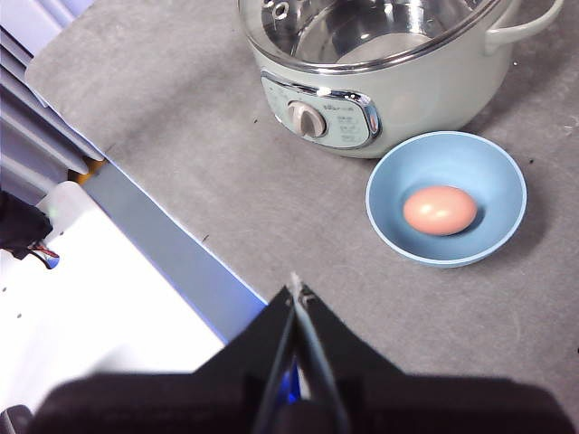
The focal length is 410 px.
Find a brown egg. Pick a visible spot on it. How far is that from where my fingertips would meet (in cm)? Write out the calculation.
Where the fingertips would meet: at (296, 294), depth: about 13.4 cm
Brown egg: at (441, 211), depth: about 34.1 cm
Ahead = object depth - fingertip depth = 34.1 - 13.4 = 20.7 cm
Right of the fingertips: about 12.1 cm
Down from the fingertips: about -3.0 cm
Distance = sqrt(ahead^2 + right^2 + down^2) = sqrt(20.7^2 + 12.1^2 + (-3.0)^2) = 24.2 cm
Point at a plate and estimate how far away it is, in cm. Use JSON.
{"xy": [398, 176], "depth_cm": 37.5}
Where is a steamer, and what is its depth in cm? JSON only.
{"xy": [380, 95], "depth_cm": 32.2}
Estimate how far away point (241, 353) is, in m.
0.09
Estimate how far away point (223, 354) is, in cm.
8.6
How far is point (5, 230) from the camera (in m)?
0.47
